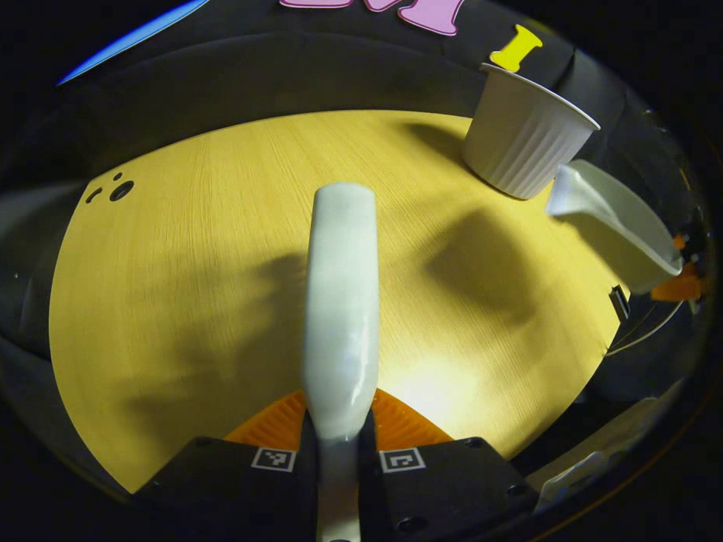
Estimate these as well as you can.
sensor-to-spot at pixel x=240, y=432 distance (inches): 2.9
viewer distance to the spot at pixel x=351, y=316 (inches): 3.9
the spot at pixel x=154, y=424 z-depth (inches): 4.7
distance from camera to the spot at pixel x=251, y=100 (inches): 11.1
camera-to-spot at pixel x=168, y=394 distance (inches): 5.6
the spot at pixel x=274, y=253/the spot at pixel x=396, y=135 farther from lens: spot at pixel x=396, y=135
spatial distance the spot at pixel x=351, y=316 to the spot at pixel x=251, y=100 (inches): 16.5
